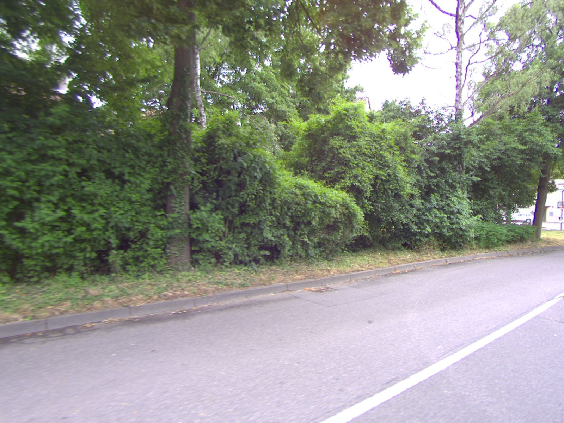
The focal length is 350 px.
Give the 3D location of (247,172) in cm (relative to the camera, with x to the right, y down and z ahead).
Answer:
(-69, -75, 701)

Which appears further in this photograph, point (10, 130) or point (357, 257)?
point (357, 257)

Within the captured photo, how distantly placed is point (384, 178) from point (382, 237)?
2.83 m

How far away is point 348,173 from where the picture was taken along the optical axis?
9.78 m

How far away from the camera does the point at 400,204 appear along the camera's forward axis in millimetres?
10835

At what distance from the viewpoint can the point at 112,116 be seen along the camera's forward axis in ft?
22.2

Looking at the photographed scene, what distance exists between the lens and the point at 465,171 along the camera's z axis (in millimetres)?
13708

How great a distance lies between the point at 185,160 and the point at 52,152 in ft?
6.89

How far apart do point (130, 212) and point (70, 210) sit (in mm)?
905

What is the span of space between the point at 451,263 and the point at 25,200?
424 inches

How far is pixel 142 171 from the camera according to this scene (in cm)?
608

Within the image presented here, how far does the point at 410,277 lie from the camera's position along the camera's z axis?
8388 millimetres

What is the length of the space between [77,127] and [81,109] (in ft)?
1.16

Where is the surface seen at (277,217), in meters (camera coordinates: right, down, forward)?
(-0.12, 0.14, 7.97)

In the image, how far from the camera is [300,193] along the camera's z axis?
26.8 feet

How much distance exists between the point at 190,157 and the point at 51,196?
2789mm

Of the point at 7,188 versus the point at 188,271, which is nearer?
the point at 7,188

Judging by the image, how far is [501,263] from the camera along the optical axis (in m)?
11.1

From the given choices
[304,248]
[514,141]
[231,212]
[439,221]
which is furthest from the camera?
[514,141]

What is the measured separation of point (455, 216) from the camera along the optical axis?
12534 millimetres

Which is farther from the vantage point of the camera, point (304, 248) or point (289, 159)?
point (289, 159)

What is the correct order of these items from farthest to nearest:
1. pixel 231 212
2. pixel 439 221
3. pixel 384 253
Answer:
1. pixel 439 221
2. pixel 384 253
3. pixel 231 212

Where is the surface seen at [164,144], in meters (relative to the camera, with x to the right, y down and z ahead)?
(-2.19, -1.19, 6.44)
